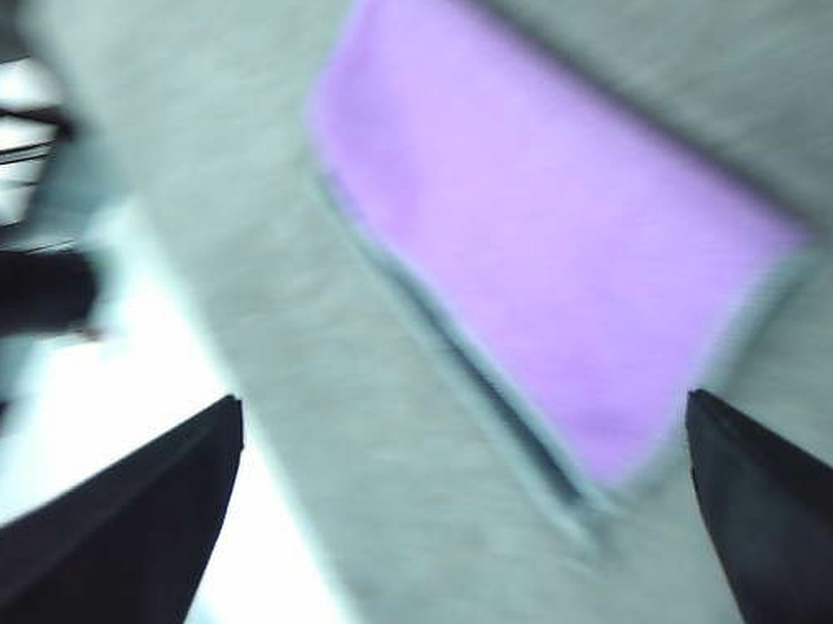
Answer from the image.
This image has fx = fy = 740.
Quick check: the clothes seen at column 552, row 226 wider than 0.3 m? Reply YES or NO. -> NO
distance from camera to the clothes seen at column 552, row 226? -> 27.5 cm
